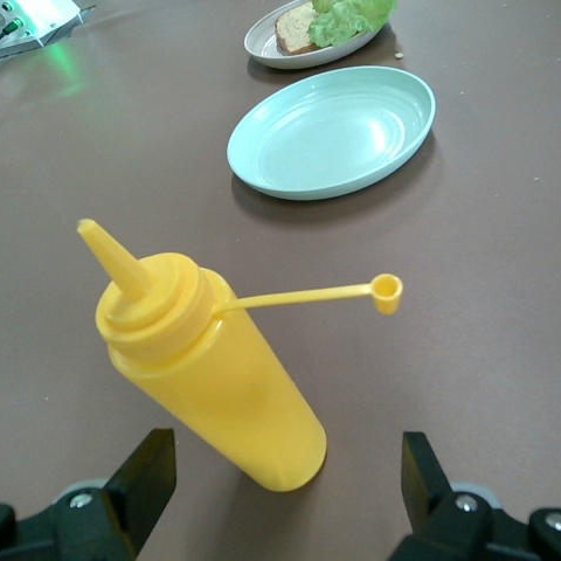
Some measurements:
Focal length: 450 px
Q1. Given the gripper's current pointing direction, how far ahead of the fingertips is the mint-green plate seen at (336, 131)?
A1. Still 304 millimetres.

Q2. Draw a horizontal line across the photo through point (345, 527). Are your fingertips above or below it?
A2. The fingertips appear above point (345, 527) in the photo.

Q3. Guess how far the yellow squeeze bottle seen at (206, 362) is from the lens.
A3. I'd estimate 147 millimetres.

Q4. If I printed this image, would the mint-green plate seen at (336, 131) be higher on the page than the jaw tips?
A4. Yes.

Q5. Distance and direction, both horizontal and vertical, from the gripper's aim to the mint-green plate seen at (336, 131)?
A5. Roughly 27 millimetres right and 175 millimetres up.

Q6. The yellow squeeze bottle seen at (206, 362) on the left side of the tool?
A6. yes

